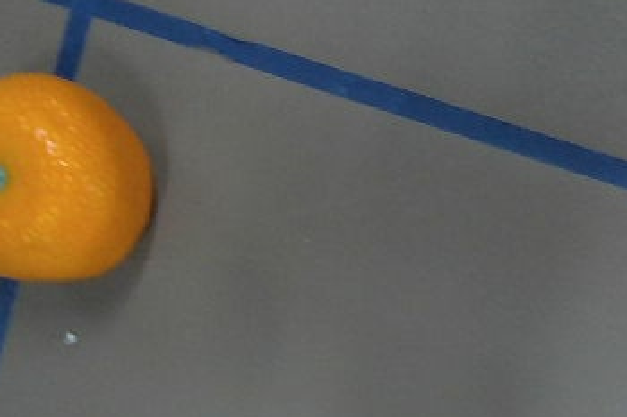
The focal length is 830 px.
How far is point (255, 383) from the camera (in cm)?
33.8
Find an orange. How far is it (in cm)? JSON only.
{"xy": [38, 167], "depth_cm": 28.5}
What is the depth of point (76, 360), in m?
0.348
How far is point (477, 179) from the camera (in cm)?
31.7
